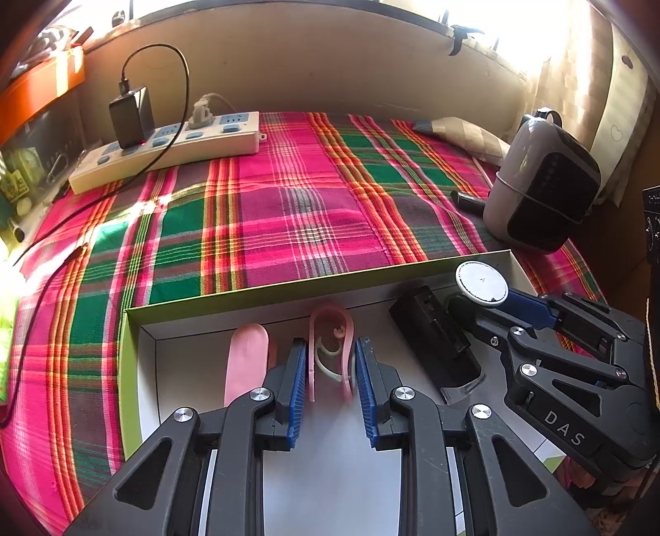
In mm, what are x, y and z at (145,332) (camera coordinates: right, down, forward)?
(-97, 27, 106)

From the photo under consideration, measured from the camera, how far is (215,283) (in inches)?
5.66

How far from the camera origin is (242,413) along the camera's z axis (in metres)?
0.067

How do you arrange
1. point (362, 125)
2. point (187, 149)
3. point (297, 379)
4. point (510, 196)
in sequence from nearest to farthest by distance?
point (297, 379) → point (510, 196) → point (187, 149) → point (362, 125)

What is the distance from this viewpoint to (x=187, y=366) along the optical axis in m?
0.113

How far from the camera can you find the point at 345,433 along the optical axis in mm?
107

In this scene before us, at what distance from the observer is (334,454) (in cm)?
10.1

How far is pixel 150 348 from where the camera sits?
4.24 inches

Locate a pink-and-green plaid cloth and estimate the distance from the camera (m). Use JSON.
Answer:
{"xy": [289, 198], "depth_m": 0.196}

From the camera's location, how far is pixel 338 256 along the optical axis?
169 millimetres

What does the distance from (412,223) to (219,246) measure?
15.2 cm

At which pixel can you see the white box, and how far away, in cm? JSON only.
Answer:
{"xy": [136, 330], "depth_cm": 9.6}

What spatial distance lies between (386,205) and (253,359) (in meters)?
0.166

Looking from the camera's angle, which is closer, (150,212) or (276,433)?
(276,433)

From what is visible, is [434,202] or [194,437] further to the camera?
[434,202]

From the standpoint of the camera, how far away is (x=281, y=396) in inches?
3.00

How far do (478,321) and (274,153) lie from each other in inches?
9.59

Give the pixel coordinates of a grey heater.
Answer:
[540, 182]

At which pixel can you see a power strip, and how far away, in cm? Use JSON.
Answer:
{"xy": [206, 144], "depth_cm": 20.9}

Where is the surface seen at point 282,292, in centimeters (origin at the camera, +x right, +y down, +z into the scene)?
(-2.1, 0.5, 11.4)

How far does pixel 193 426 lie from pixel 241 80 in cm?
45.4

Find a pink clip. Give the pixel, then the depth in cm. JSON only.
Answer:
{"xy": [330, 355], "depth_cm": 11.5}
